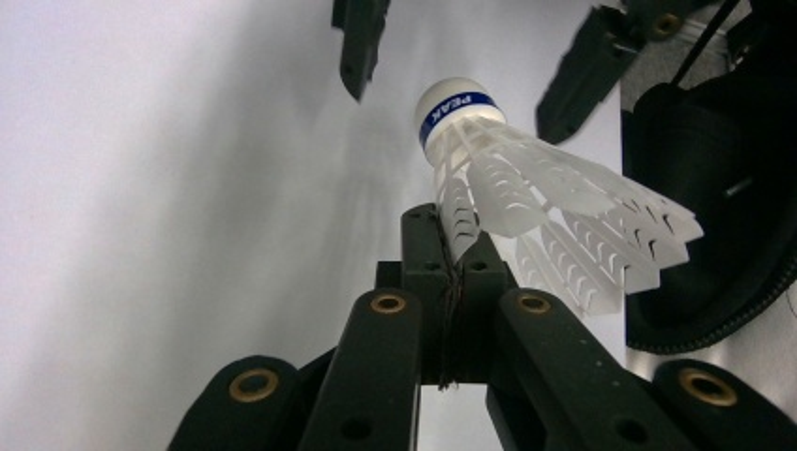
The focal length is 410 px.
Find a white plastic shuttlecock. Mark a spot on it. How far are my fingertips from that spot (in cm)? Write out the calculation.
Where the fingertips would meet: pixel (433, 252), depth: about 11.4 cm
White plastic shuttlecock: pixel (602, 232), depth: about 9.0 cm
Forward = object depth - fingertip depth = 9.0 - 11.4 = -2.4 cm
Right of the fingertips: about 3.5 cm
Down from the fingertips: about -0.6 cm
Straight-line distance = sqrt(forward^2 + right^2 + down^2) = sqrt((-2.4)^2 + 3.5^2 + (-0.6)^2) = 4.3 cm
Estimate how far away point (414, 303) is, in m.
0.074
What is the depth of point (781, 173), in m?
0.224
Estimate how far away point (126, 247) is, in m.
0.163
